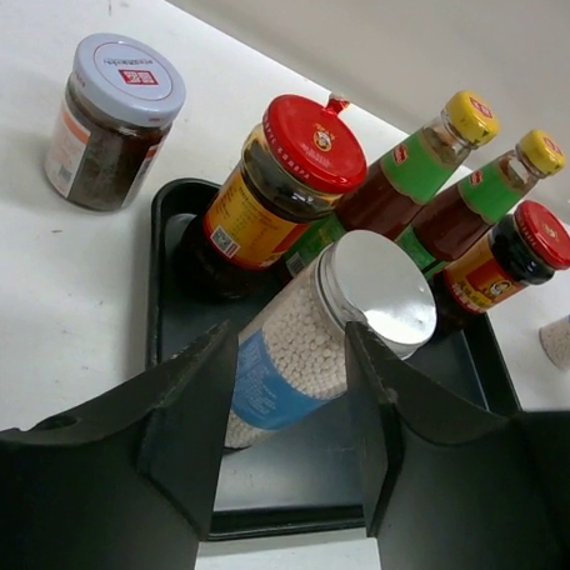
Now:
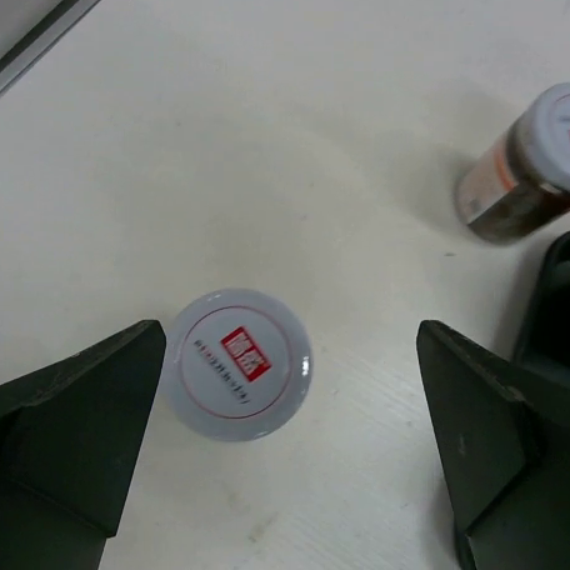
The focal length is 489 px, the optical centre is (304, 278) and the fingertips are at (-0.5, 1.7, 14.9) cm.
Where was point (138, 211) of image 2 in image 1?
out of view
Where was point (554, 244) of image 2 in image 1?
[155, 197]
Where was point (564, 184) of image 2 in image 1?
[132, 119]
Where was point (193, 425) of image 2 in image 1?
out of view
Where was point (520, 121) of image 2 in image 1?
[72, 72]
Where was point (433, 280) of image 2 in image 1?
[51, 257]
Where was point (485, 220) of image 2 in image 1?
[80, 185]
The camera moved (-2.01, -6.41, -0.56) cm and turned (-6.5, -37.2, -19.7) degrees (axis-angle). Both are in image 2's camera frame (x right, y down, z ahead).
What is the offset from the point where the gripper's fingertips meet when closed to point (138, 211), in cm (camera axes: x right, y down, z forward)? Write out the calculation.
Match in image 1: out of view, so can't triangulate
Estimated depth ≈ 30.5 cm
Right of the camera = (x − centre x) × depth ÷ focal length = (138 − 304) × 30.5 ÷ 489 = -10.4 cm
Down from the camera = (y − centre y) × depth ÷ focal length = (211 − 278) × 30.5 ÷ 489 = -4.2 cm
From the fingertips = (right, down, depth) − fingertips = (-10.4, -4.2, 30.5) − (-0.5, 1.7, 14.9) = (-9.9, -5.9, 15.6) cm
Is that point where the fingertips would close? no
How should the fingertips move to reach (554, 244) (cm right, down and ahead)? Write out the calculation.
Match in image 1: (155, 197)
Lens distortion: small
With the camera's turn undone = (155, 197) rotated by (6.5, 37.2, 19.7) degrees = (529, 143)
Disparity in y = 143 − 244 = -101 px
Pixels from centre = 143 − 278 = -135 px
Depth = (focal length × move down − pixels from centre × move ahead) ÷ disparity = (489 × (-6.41) − (-135) × (-0.56)) ÷ (-101) = (-3134.49 − 75.6) ÷ (-101) = -3210.09 ÷ (-101) = 31.8 cm
Right of the camera = (x − centre x) × depth ÷ focal length = (554 − 304) × 31.8 ÷ 489 = 16.3 cm
Down from the camera = (y − centre y) × depth ÷ focal length = (244 − 278) × 31.8 ÷ 489 = -2.2 cm
From the fingertips = (right, down, depth) − fingertips = (16.3, -2.2, 31.8) − (-0.5, 1.7, 14.9) = (16.8, -3.9, 16.9) cm
Is that point where the fingertips would close? no
